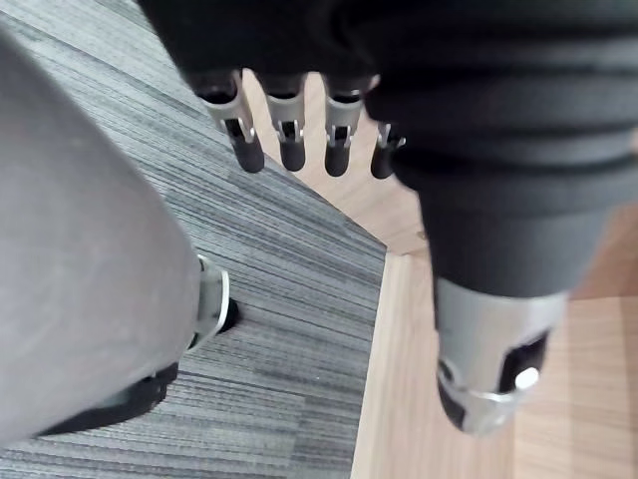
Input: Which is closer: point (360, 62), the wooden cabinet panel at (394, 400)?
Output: Point (360, 62).
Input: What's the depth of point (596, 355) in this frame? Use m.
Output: 0.548 metres.
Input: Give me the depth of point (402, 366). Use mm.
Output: 528 millimetres.
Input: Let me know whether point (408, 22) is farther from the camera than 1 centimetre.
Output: Yes.
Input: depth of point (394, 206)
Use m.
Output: 0.474 metres.
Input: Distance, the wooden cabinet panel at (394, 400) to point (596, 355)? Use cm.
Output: 38.7 centimetres.
